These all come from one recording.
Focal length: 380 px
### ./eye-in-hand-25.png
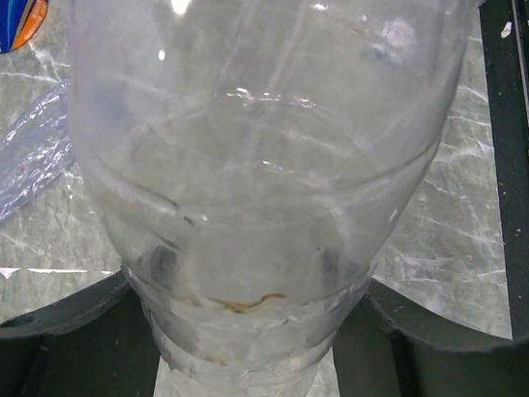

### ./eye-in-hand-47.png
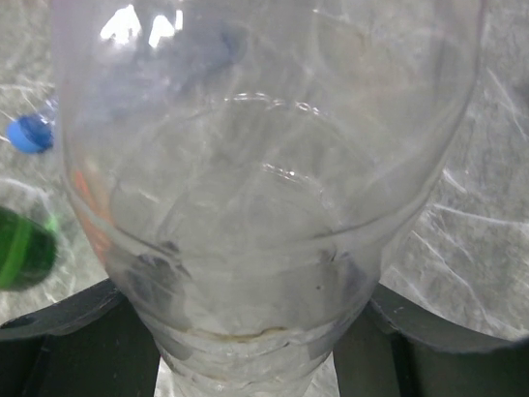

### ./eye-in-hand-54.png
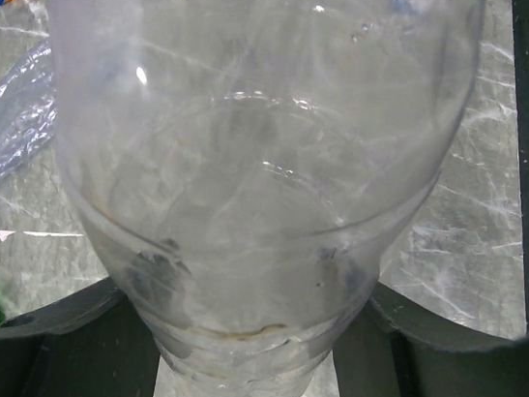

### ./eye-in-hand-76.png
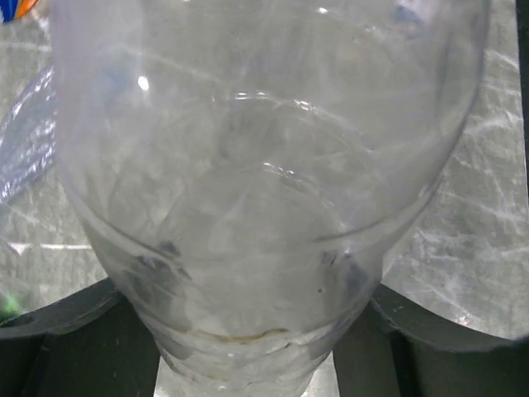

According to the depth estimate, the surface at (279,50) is 313 mm from the camera.
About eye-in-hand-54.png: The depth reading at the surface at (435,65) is 289 mm.
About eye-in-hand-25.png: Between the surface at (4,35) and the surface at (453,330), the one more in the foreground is the surface at (453,330).
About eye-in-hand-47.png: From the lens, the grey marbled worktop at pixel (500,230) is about 264 mm away.
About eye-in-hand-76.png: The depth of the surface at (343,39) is 306 mm.
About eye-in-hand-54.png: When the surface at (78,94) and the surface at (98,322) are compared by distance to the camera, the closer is the surface at (98,322).
